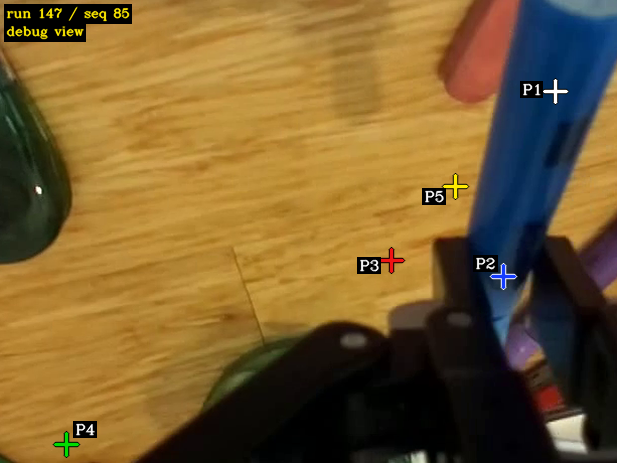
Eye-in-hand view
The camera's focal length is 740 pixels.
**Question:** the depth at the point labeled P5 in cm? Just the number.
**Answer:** 30.7

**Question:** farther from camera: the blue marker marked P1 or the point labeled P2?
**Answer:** point labeled P2

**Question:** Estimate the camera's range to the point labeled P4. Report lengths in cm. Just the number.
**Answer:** 37.6

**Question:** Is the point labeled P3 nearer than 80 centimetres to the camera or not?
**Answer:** yes

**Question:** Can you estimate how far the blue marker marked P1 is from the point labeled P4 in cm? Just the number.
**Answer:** 32.9

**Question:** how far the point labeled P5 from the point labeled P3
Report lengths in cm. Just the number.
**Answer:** 4.5

